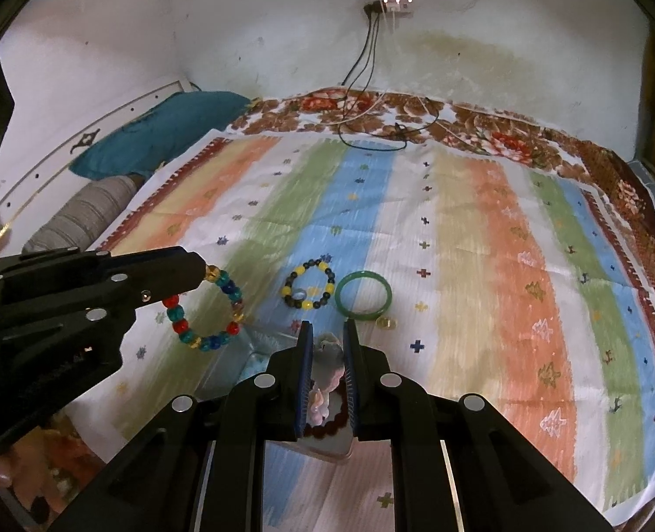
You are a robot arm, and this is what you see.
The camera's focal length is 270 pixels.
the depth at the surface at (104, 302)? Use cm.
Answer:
roughly 6.2 cm
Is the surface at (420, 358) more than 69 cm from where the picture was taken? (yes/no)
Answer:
no
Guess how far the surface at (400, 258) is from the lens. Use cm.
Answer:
roughly 38.3 cm
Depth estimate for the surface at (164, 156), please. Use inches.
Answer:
roughly 26.2 in
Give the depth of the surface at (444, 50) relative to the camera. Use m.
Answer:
roughly 0.639 m
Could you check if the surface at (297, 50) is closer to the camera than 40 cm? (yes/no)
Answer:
no
